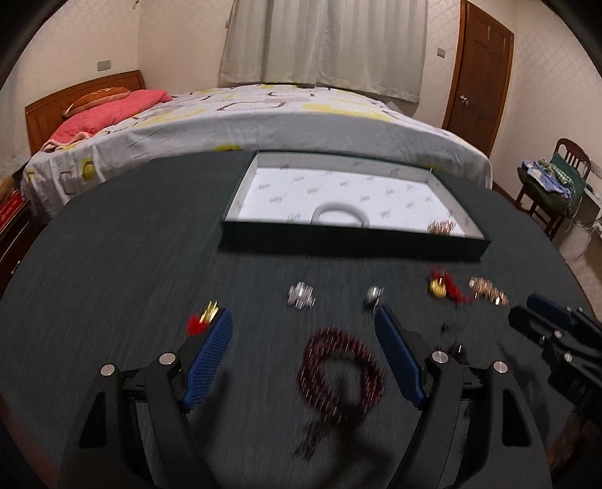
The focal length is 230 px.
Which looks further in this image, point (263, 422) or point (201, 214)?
point (201, 214)

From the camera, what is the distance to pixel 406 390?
6.8 centimetres

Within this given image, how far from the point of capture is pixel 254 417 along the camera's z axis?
12.1cm

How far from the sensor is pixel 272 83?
1455mm

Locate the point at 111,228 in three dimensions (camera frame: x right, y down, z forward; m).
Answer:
(-0.282, -0.034, 0.249)

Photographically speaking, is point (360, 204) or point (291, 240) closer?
point (291, 240)

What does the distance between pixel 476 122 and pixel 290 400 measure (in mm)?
2715

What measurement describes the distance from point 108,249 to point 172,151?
41.8 cm

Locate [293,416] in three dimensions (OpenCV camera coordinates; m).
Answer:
(-0.007, 0.109, 0.124)

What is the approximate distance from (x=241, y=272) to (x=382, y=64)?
78.76 inches

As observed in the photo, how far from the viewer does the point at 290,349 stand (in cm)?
16.1

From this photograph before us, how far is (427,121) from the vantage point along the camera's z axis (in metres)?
1.70

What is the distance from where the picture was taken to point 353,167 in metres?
0.38

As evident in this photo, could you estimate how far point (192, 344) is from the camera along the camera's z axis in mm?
81

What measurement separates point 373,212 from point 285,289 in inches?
6.70

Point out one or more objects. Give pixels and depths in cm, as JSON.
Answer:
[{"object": "beads", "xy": [341, 376], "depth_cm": 14.7}]

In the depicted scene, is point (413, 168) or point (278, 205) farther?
point (413, 168)

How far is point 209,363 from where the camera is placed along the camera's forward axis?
80mm
